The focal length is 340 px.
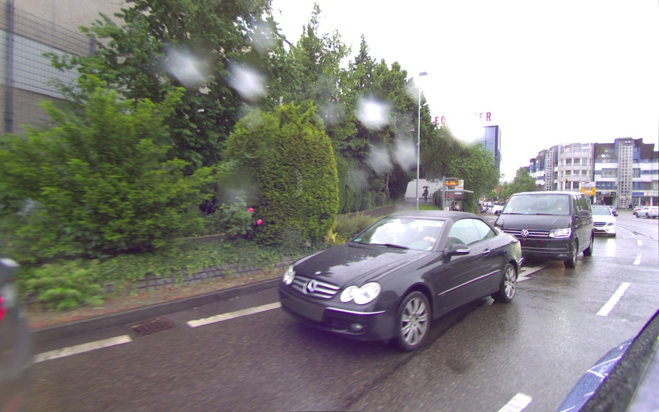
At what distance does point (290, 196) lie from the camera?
24.7 feet

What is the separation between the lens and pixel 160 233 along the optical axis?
5803 millimetres

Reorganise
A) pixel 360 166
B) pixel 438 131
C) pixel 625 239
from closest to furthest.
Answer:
pixel 625 239, pixel 360 166, pixel 438 131

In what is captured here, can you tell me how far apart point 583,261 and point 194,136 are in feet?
41.2

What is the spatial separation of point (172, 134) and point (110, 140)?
6.71 m

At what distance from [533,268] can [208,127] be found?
427 inches

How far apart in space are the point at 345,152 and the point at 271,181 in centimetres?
1934

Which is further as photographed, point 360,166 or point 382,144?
point 360,166

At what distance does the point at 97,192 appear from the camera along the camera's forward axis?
5212 millimetres

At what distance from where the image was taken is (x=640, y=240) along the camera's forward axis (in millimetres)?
14442

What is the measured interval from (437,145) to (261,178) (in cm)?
3640

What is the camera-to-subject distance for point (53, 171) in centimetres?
523

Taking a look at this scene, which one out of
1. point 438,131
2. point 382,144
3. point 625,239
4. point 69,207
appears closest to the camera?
point 69,207

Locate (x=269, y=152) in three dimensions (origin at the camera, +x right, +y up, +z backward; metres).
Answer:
(-1.19, 1.03, -7.29)

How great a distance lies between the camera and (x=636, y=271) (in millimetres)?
7718

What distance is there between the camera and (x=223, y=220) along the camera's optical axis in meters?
6.87

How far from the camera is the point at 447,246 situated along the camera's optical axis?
197 inches

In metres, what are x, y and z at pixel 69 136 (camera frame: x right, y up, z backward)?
(-4.48, 1.10, -5.97)

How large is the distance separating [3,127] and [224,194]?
8.43 meters

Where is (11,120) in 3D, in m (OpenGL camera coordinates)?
(-9.81, 2.46, -10.67)

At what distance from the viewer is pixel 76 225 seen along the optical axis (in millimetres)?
5212

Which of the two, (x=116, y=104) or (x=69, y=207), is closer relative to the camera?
(x=69, y=207)

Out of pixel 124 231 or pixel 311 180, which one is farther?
pixel 311 180
